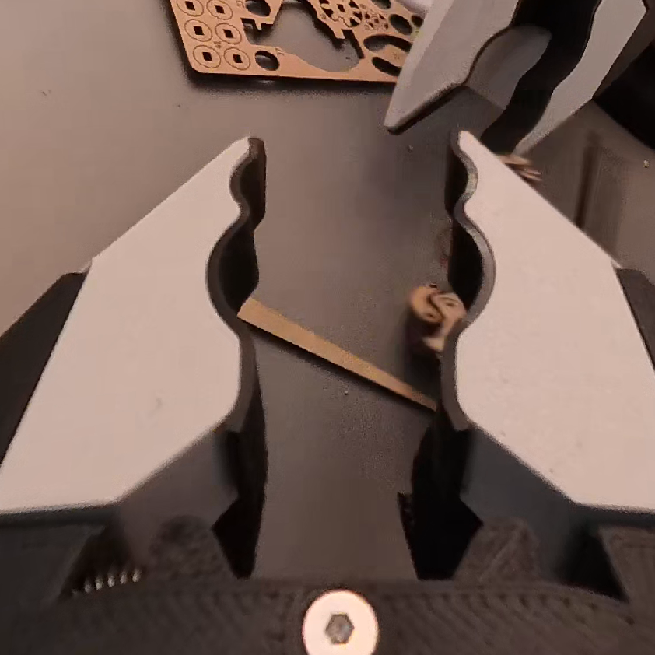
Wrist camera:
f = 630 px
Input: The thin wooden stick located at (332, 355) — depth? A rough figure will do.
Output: Its depth is about 20cm.
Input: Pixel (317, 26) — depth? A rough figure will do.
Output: Its depth is about 25cm.
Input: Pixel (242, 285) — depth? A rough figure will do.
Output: Its depth is about 11cm.
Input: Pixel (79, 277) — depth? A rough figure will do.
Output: Its depth is about 10cm.
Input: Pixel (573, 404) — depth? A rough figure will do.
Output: Its depth is about 7cm.
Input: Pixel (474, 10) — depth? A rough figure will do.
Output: Its depth is about 18cm.
